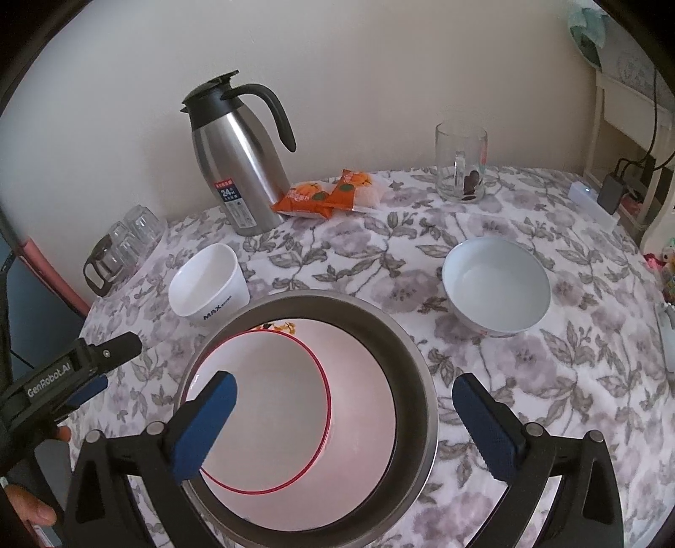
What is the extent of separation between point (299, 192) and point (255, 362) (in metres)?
0.302

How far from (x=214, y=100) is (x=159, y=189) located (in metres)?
0.394

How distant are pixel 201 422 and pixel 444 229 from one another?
350 mm

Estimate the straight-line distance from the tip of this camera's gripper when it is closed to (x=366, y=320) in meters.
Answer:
0.084

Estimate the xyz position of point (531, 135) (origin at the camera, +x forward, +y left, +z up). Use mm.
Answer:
(363, -406, 347)

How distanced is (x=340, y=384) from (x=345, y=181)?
1.034 ft

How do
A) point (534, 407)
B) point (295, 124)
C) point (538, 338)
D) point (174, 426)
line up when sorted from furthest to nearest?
1. point (295, 124)
2. point (538, 338)
3. point (534, 407)
4. point (174, 426)

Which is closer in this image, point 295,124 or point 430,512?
point 430,512

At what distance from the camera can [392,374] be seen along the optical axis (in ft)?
0.587

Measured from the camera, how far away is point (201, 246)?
1.487 ft

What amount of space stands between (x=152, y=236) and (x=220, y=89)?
40.8cm

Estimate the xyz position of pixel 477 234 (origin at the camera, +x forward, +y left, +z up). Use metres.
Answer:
(0.314, -0.185, 0.086)

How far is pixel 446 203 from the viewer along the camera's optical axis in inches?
14.37

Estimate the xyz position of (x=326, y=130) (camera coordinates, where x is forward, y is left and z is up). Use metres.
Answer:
(0.428, 0.031, 0.324)

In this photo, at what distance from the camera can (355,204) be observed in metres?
0.369

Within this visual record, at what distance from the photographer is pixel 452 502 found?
0.504 feet

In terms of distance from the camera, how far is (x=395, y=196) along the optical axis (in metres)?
0.398

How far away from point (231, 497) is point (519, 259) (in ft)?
1.142

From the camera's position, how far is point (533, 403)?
0.598 ft

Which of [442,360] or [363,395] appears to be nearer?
[363,395]

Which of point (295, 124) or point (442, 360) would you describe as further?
point (295, 124)

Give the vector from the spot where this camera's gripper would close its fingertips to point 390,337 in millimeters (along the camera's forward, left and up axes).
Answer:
(66, -35, 6)

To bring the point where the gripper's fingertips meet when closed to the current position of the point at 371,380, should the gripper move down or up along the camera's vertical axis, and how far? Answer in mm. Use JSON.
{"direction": "down", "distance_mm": 23}

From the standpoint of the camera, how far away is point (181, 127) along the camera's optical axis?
1.282ft

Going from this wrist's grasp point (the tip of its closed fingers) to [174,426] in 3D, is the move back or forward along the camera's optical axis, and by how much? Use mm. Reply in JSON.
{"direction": "back", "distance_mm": 66}

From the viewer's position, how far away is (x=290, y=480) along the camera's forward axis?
0.117 metres

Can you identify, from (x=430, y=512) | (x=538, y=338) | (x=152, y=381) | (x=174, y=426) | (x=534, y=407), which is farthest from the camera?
(x=152, y=381)
